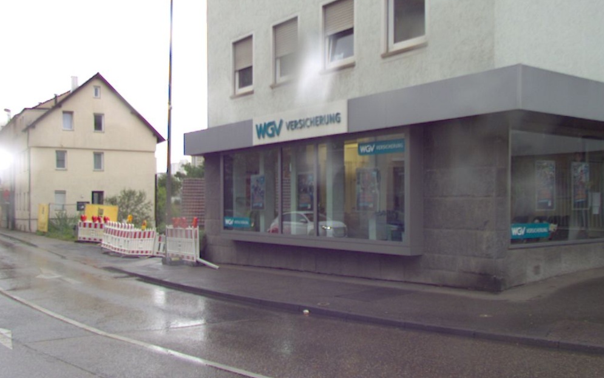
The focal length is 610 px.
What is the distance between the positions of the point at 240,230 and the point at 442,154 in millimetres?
7074

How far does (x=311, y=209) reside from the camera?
46.0 ft

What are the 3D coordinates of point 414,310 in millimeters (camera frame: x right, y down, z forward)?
(1681, 1791, 9402)

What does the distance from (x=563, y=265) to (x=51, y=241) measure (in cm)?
2991

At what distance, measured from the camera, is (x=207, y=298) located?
11799 millimetres

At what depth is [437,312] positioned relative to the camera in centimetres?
913

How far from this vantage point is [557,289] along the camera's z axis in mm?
10474

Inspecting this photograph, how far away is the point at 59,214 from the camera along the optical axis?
38051 mm

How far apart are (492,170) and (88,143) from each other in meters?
38.8

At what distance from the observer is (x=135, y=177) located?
46.2m

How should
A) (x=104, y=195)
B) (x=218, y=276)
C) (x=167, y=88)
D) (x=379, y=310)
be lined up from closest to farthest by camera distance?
1. (x=379, y=310)
2. (x=218, y=276)
3. (x=167, y=88)
4. (x=104, y=195)

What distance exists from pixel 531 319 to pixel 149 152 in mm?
41381

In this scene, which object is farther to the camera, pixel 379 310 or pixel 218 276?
pixel 218 276

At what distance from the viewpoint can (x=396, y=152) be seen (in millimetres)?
11772

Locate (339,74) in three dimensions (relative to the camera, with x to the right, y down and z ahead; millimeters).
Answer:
(773, -2435, 13525)

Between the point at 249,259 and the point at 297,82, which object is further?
the point at 249,259

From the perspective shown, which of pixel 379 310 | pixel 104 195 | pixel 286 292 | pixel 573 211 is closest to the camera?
pixel 379 310

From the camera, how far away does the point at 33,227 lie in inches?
1648

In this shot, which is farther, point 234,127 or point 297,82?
point 234,127

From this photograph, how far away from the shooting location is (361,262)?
12854mm

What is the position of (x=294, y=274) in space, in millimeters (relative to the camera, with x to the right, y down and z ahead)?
(-209, 1955, 14234)

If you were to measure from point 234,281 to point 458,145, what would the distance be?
5.71 metres

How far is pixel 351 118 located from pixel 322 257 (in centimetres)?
326
